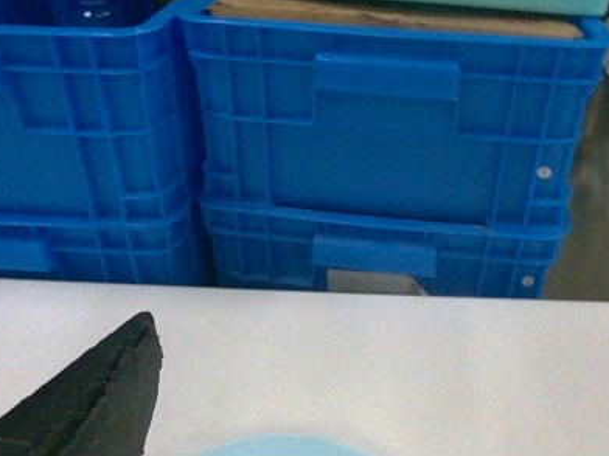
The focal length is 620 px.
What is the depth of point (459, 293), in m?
0.547
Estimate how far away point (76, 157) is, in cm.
45.9
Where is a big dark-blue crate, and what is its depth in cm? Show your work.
Position in the image: (400, 123)
Endpoints: (204, 117), (581, 123)
Span in pixels = √((581 - 204)² + (123 - 117)²) = 377 px
Actual span ≈ 29.0 cm
Distance = focal length × actual span / span in pixels = 620 × 29.0 / 377 = 47.7 cm
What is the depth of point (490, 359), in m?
0.451
